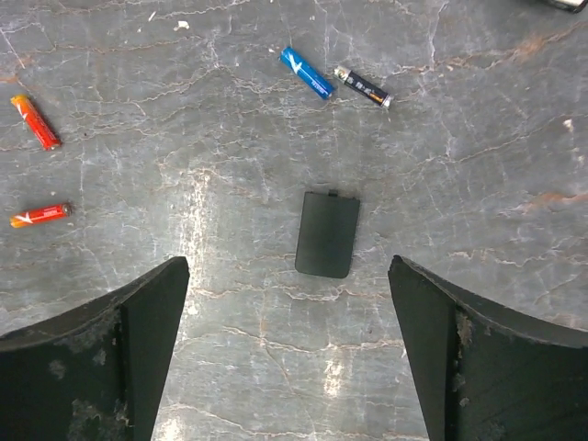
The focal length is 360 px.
Q1. L/R offset to the orange-red battery located at 62,210 from the tips in m? Roughly is fine.
A1. 0.16 to the left

Q2. Find the depth of the orange battery located at 29,114. Use m. Roughly is fine.
A2. 0.25

Q3. Is the orange battery located at 29,114 on the left or right of the gripper as seen in the photo?
A3. left

Q4. would 0.088 metres of forward travel leave the gripper short of the blue battery located at 290,59
(Y/N)
A4. Y

